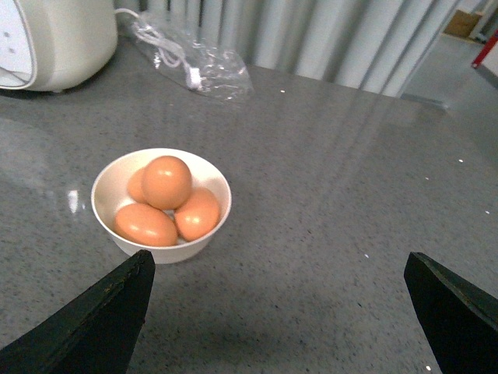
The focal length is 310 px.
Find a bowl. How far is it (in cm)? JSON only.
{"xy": [110, 195], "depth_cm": 28.0}
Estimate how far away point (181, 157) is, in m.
0.316
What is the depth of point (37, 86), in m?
0.380
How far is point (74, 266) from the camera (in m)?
0.259
